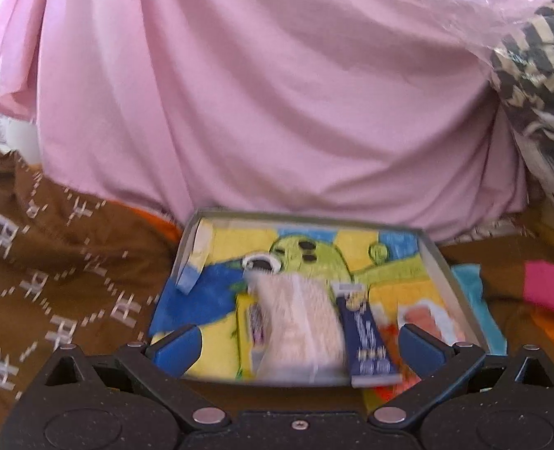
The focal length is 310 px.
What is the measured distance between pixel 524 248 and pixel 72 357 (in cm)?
53.1

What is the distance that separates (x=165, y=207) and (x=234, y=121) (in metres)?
0.15

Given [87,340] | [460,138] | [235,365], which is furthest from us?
[460,138]

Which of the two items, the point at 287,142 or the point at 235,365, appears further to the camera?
the point at 287,142

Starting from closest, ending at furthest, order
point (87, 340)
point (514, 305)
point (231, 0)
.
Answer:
1. point (87, 340)
2. point (514, 305)
3. point (231, 0)

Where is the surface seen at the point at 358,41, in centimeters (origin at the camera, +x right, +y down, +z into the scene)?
(11.5, -27.8, 39.5)

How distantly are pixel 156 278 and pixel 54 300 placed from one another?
0.11 m

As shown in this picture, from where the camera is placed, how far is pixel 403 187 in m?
0.46

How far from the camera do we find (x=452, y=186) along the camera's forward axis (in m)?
0.47

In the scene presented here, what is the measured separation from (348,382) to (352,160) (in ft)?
1.00

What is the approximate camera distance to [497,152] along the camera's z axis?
0.47 m

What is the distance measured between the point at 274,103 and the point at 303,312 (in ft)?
0.91

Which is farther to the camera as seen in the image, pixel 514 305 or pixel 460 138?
pixel 460 138

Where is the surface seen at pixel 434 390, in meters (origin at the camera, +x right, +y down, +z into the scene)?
(0.040, 0.041, 0.063)

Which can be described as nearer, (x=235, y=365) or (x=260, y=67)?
(x=235, y=365)

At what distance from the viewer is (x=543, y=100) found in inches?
10.34

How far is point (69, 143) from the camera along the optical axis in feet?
1.17

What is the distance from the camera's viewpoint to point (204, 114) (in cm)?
38.9

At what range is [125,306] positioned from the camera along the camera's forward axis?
26.5cm

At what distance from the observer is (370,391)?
0.857ft

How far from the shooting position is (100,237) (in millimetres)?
299

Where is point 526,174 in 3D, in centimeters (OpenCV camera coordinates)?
(48.3, -11.5, 45.7)

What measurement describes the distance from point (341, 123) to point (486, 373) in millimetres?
397
